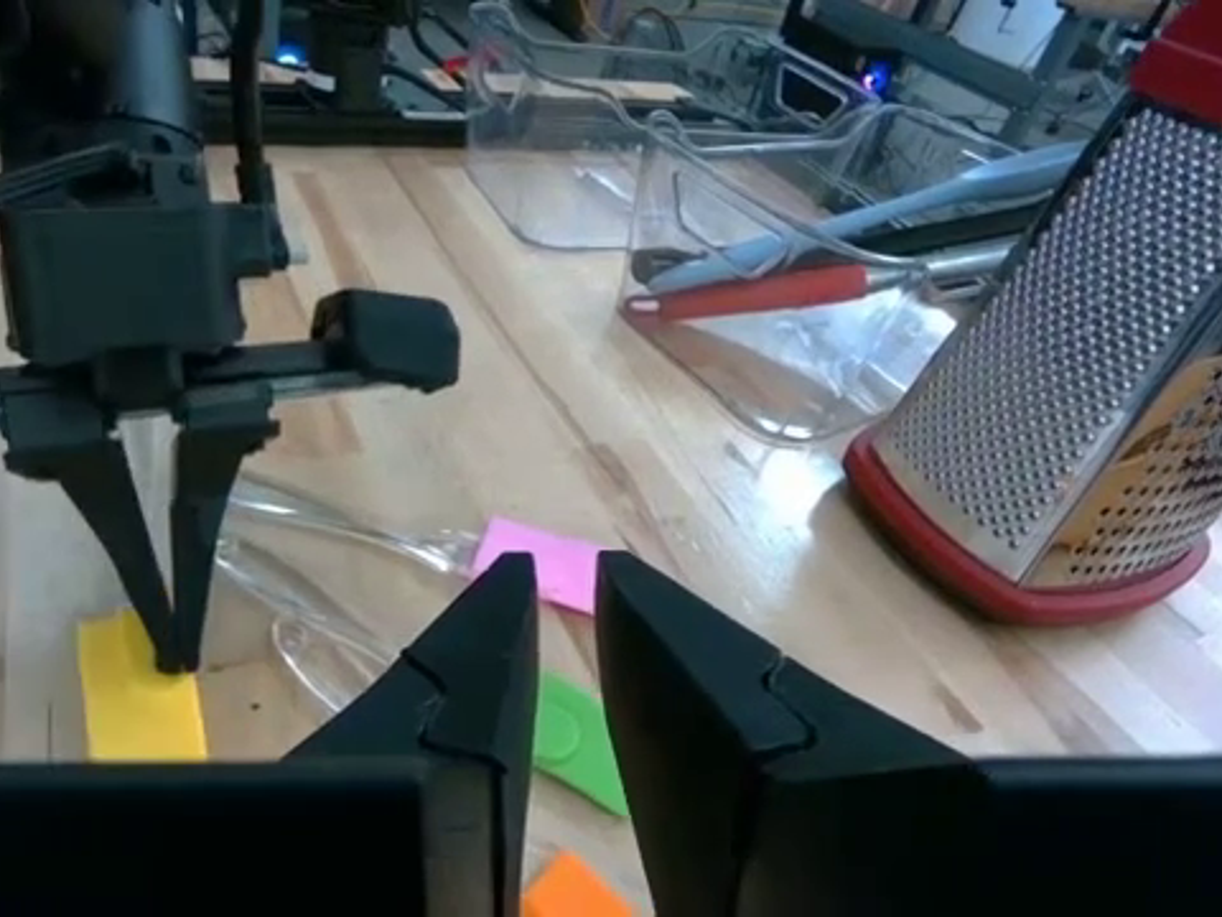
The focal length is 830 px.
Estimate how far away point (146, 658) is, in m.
0.259
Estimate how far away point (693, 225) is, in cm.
44.3
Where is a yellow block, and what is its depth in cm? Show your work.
Position in the image: (143, 714)
Edge pixels: (85, 694), (193, 681)
Size in pixels = √((193 − 85)² + (694 − 681)²) = 109 px
True size ≈ 3.1 cm
Distance from the camera = focal length × true size / size in pixels = 830 × 3.1 / 109 = 23.6 cm
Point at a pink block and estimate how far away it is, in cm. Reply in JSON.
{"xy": [563, 556], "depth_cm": 32.1}
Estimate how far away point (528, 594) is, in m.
0.091
